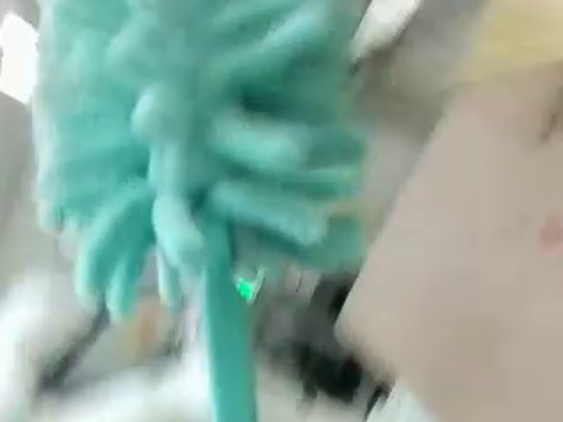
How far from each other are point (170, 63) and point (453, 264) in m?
0.831

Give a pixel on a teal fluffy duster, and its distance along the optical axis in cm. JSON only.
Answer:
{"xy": [195, 72], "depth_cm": 12.3}

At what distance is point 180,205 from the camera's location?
122mm

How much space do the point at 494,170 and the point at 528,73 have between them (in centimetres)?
16.1

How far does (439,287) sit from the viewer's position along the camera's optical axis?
3.000 ft

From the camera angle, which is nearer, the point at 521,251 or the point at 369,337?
the point at 521,251

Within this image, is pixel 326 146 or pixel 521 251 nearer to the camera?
pixel 326 146

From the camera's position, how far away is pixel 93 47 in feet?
0.419

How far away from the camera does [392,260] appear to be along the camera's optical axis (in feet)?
3.624

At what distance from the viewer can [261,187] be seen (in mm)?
126

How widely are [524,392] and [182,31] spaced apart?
614mm

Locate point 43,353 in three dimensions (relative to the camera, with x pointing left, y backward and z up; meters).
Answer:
(0.399, -1.022, -0.238)

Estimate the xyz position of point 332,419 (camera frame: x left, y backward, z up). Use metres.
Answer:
(-0.089, -1.005, -0.330)

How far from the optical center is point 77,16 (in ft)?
0.426

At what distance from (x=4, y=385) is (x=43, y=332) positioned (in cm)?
15.2

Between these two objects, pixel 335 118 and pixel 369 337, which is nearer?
pixel 335 118

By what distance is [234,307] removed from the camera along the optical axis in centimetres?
12.6

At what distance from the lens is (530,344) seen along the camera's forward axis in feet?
2.162
